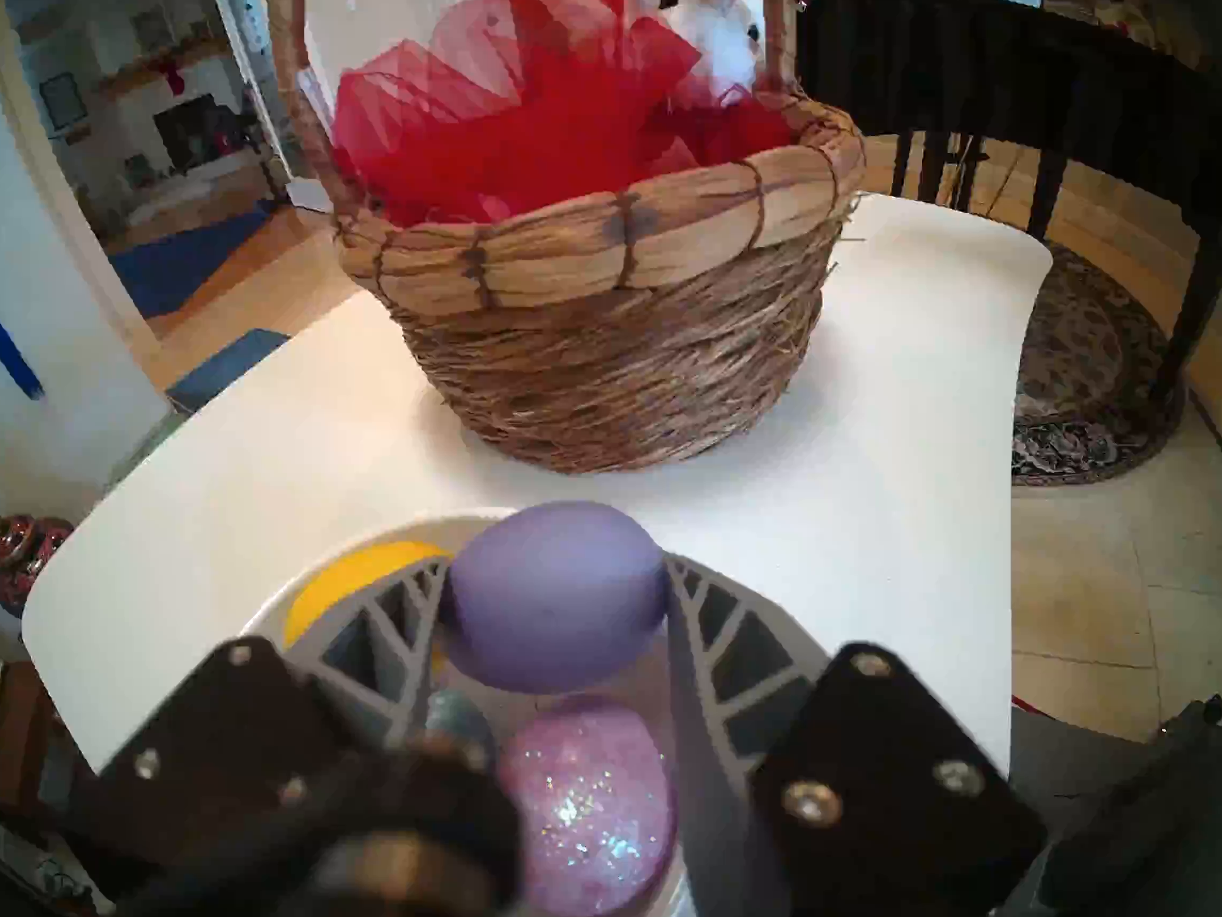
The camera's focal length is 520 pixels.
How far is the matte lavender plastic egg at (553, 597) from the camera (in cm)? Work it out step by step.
True size ≈ 4.1 cm
Edge pixels: (535, 506), (572, 691)
Size in the image = √((572 - 535)² + (691 - 506)²) = 189 px
Distance = focal length × true size / size in the image = 520 × 4.1 / 189 = 11.3 cm
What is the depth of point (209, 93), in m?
3.897
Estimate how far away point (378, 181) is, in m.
0.191
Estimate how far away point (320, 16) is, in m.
2.452
